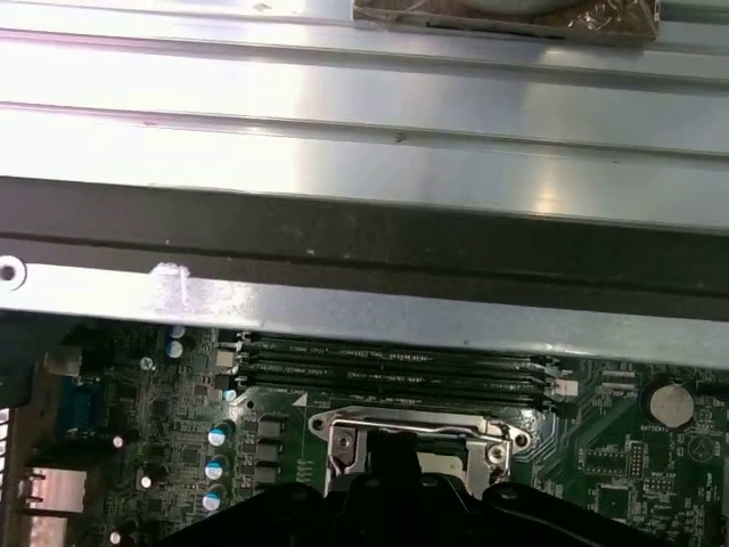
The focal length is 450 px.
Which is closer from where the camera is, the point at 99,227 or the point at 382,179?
the point at 99,227

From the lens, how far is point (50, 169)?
0.24 meters

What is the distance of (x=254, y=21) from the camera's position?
0.786 feet

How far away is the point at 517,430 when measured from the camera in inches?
8.17

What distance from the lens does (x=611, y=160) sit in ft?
0.78

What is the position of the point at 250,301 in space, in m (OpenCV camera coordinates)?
(-0.015, 0.003, 0.063)

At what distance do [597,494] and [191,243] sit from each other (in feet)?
0.73

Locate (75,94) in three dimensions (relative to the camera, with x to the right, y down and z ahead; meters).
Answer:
(-0.153, -0.099, 0.239)

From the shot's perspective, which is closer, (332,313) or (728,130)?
(332,313)

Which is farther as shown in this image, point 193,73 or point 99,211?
point 193,73

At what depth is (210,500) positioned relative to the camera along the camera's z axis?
200mm

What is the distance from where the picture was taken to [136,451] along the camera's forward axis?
0.21m

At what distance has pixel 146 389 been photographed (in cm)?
21.0

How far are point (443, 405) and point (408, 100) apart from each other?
0.512 feet

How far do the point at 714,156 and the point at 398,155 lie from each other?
166mm

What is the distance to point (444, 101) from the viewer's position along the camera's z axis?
23.9 cm

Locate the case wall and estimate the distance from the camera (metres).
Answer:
[365, 307], 0.062 metres

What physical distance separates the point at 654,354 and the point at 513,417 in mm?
158
